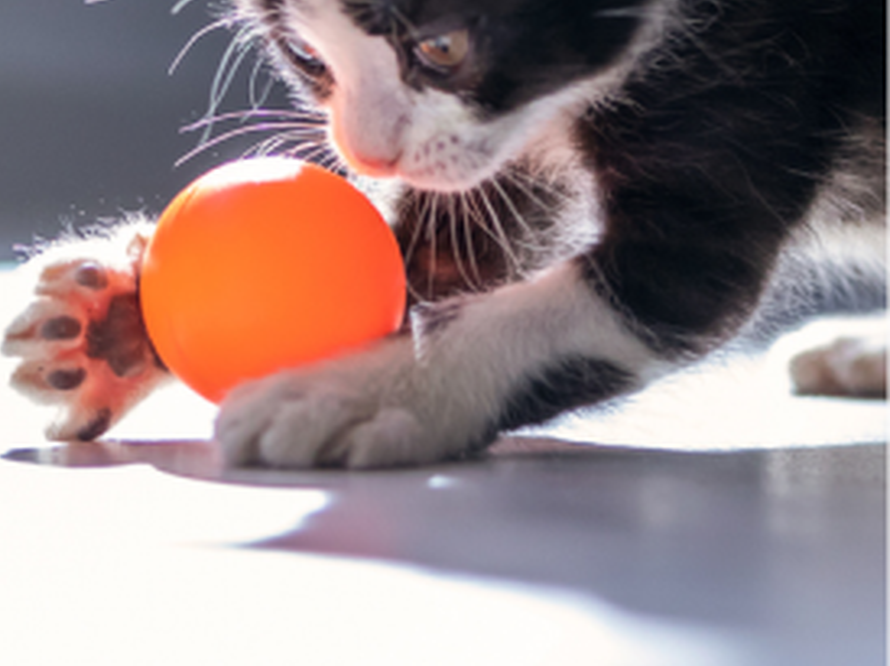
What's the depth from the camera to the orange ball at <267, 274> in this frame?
About 40.6 centimetres.
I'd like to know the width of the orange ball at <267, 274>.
About 4.0 centimetres.
